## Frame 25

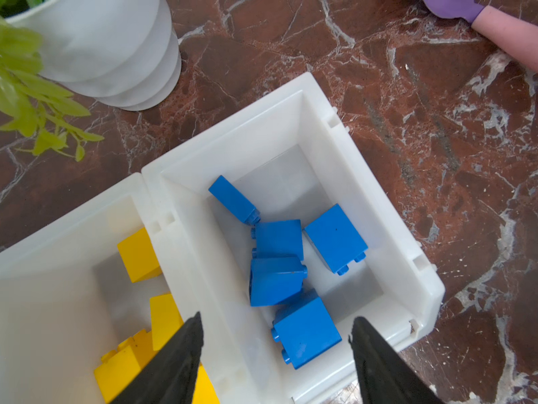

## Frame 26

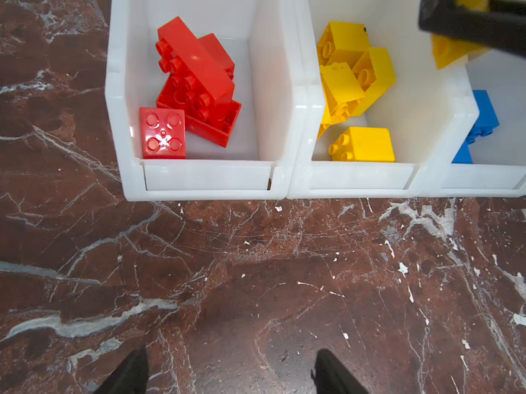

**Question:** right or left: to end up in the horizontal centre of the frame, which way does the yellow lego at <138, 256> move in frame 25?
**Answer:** Right

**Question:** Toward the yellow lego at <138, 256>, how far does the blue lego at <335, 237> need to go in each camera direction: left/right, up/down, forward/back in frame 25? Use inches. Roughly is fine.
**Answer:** 6 inches to the left; 1 inch down; 0 inches forward

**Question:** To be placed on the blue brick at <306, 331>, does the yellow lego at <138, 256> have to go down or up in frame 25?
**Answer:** Down

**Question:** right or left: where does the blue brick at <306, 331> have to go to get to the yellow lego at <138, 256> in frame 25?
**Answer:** Left

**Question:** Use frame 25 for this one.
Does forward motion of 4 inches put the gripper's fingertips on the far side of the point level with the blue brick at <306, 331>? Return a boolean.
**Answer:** True

